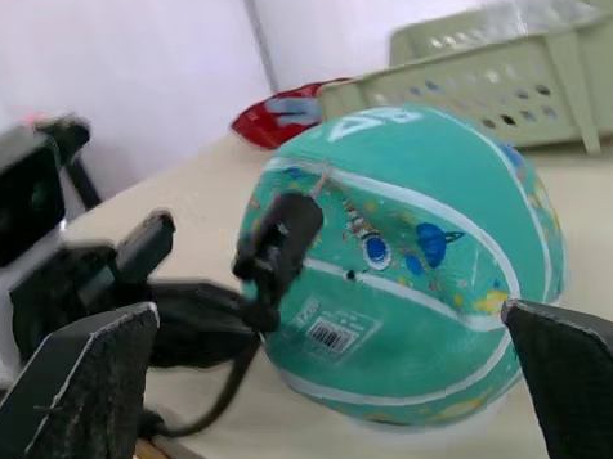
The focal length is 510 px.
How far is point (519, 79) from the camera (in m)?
0.455
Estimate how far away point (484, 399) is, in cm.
22.8
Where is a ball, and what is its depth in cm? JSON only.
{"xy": [442, 229], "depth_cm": 20.1}
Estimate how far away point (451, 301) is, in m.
0.205
